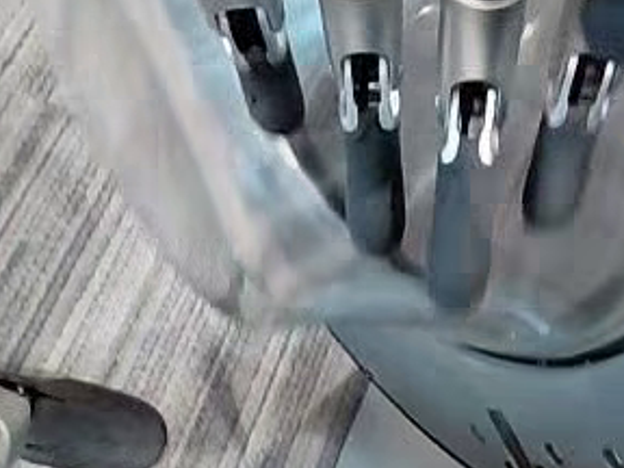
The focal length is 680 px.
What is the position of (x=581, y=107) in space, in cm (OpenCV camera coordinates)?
(6.3, -3.0, 15.1)

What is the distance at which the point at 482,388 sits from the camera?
282 millimetres

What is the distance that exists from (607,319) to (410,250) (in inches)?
2.77

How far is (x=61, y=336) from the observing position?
60.3 cm

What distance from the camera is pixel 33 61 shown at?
639 mm

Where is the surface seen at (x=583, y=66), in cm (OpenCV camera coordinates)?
(6.1, -3.8, 14.5)

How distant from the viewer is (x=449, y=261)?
186 mm

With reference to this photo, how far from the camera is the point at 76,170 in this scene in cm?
62.9

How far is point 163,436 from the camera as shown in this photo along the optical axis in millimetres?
596

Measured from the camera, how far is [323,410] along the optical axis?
24.95 inches

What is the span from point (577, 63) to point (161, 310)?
52.5cm

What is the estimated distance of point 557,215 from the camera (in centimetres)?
18.8

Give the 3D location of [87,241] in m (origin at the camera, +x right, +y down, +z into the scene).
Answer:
(-0.183, 0.007, 0.620)

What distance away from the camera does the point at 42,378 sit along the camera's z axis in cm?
59.2

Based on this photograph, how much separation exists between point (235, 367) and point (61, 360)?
13.5cm
